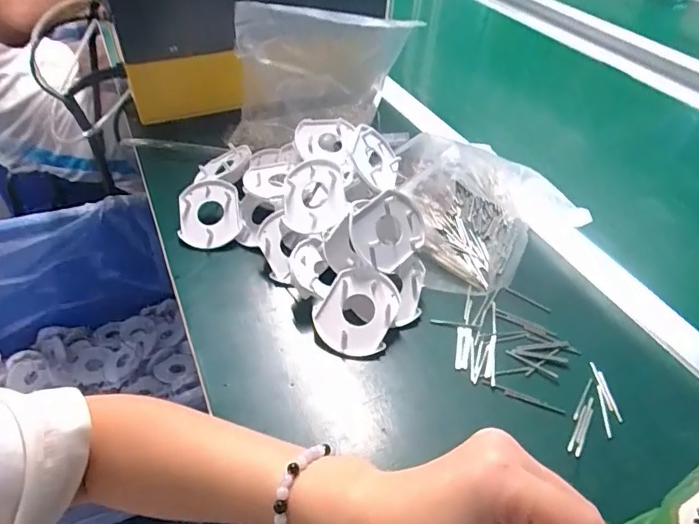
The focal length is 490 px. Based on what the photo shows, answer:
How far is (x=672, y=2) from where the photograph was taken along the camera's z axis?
4.957 ft

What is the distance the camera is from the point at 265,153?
20.88 inches

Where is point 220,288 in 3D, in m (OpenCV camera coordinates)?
(-0.114, 0.024, 0.435)

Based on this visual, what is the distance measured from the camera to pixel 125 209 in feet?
2.56

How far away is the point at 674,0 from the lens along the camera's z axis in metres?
1.51

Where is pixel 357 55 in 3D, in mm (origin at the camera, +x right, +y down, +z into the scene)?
(9, -235, 561)

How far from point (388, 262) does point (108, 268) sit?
58.6 cm

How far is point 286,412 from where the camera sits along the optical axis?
35.6 centimetres

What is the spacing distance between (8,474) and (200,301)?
8.07 inches

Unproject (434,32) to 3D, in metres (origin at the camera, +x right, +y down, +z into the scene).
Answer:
(0.290, -0.785, 1.683)

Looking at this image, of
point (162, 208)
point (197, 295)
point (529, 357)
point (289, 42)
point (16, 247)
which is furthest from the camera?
point (16, 247)

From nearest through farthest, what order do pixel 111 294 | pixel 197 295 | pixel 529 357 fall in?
pixel 529 357 → pixel 197 295 → pixel 111 294

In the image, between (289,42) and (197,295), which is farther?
(289,42)

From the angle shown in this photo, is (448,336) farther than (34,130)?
No

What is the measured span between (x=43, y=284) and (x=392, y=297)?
25.62 inches

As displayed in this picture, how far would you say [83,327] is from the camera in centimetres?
86.6

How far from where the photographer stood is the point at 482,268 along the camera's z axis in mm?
462

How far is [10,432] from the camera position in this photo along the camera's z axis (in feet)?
0.79

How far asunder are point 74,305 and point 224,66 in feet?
1.66

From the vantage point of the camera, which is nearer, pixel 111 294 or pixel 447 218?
pixel 447 218

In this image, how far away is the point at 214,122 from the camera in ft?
2.11

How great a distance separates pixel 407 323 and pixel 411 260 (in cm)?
5.4

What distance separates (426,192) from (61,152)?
0.83 meters
